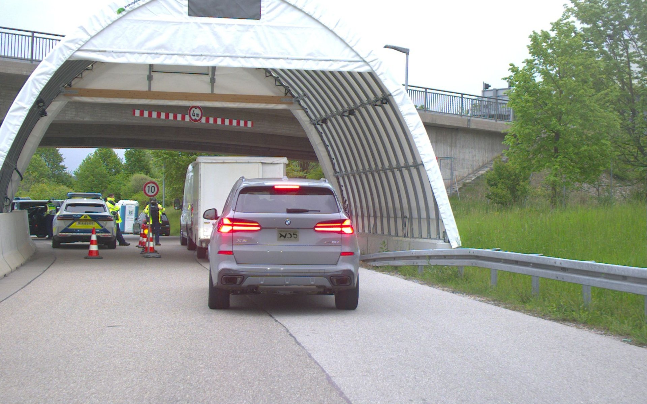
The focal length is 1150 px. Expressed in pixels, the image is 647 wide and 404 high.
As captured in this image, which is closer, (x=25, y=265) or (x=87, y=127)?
(x=25, y=265)

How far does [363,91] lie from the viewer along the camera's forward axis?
98.1ft

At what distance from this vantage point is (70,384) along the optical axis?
9160 millimetres

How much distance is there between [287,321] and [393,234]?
17.3 meters

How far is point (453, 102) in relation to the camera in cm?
5536

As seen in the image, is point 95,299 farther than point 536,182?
No

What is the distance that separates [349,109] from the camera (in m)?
32.3

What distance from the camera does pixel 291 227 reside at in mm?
14310

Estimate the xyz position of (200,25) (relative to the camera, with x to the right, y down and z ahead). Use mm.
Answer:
(-2638, -3742, 25153)

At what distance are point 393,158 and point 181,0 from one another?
7.91 metres

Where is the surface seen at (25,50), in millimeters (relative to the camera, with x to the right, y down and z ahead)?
(-10667, -5279, 41566)

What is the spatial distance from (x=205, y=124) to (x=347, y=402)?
46979 mm

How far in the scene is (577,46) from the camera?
35.9m

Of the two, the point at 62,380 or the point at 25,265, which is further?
the point at 25,265

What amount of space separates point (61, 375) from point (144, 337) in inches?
100

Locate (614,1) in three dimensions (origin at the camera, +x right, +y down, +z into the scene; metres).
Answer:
(10.81, -7.21, 42.63)

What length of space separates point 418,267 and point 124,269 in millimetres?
5964

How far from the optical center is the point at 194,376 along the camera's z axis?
954cm

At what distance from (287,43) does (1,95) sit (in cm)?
2076

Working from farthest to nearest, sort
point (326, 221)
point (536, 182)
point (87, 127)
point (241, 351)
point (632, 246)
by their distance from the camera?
point (87, 127), point (536, 182), point (632, 246), point (326, 221), point (241, 351)

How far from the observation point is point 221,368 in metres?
9.97

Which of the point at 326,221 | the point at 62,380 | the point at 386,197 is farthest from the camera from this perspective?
the point at 386,197

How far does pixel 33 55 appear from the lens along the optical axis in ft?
146
